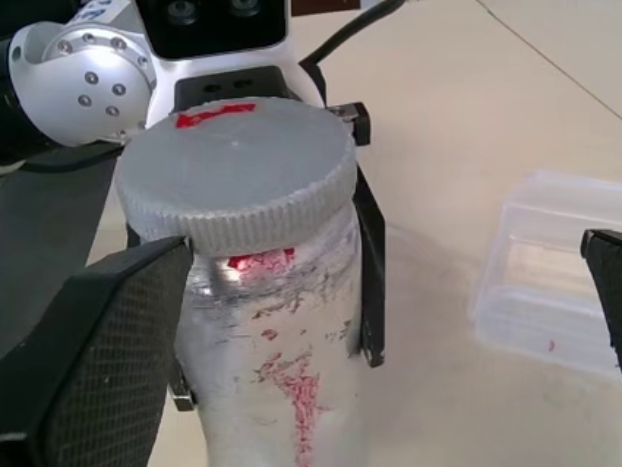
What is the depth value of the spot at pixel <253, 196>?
11 cm
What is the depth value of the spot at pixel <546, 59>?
54 cm
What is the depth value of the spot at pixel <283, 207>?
11 cm
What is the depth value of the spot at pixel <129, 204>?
11 cm
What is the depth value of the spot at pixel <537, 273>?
31 cm
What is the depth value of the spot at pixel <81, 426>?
6 cm
